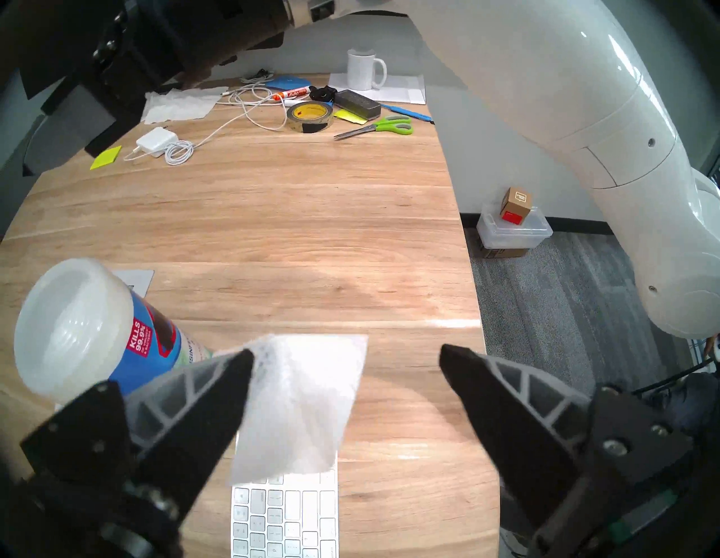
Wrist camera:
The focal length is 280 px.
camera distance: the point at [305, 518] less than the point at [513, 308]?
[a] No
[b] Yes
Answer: [b]
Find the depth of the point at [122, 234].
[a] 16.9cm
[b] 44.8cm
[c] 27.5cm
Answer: [b]
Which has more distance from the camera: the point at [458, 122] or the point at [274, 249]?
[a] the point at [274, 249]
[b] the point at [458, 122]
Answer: [b]
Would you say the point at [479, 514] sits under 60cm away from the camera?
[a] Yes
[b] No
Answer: [a]
